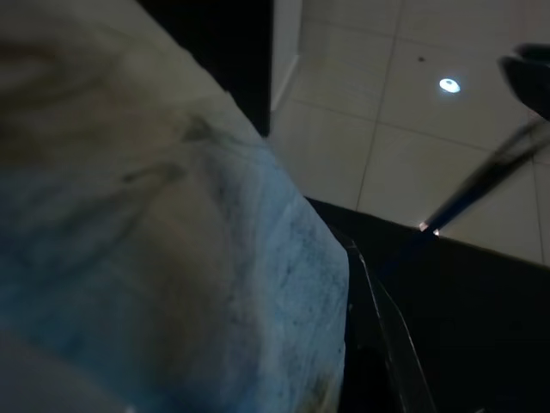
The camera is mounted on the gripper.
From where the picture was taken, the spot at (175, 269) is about 69mm away.
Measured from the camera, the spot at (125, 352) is 61mm away.
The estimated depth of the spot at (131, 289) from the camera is 64mm.
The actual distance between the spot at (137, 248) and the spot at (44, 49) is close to 43mm.
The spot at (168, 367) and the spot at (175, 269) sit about 18mm from each other.
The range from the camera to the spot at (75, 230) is 61mm.
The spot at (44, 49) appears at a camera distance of 67mm.
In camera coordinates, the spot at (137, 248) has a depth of 66mm.
